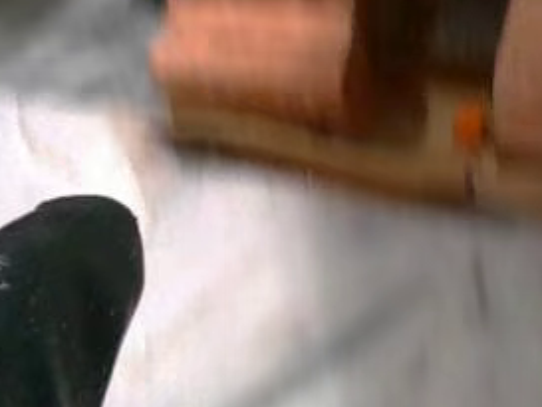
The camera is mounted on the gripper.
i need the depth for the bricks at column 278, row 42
Measured from the camera, the bricks at column 278, row 42 are 81.9 cm away.

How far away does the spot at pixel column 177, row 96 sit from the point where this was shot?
In this image, the depth of the spot at pixel column 177, row 96 is roughly 85.4 cm.

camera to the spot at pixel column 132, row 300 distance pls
The scene depth at the spot at pixel column 132, row 300 is 10.1 cm.

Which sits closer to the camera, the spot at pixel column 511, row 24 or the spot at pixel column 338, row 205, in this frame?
In the comparison between the spot at pixel column 511, row 24 and the spot at pixel column 338, row 205, the closer to the camera is the spot at pixel column 511, row 24.

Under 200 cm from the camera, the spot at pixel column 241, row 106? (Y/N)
Y

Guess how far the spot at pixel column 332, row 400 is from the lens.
The range from the camera to the spot at pixel column 332, row 400 is 76.4 cm.

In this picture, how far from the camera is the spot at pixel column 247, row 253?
The camera sees the spot at pixel column 247, row 253 at a depth of 86.1 cm.

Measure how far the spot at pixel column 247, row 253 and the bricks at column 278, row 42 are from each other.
The estimated distance from the bricks at column 278, row 42 to the spot at pixel column 247, row 253 is 22.1 cm.

